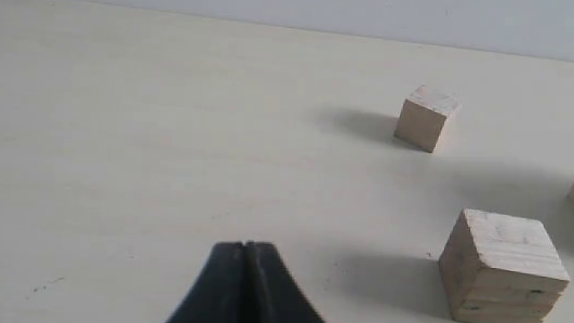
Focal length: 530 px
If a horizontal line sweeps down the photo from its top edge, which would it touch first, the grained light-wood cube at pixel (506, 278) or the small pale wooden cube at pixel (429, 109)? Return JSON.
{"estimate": "the small pale wooden cube"}
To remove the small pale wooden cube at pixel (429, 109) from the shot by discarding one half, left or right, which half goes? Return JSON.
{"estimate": "right"}
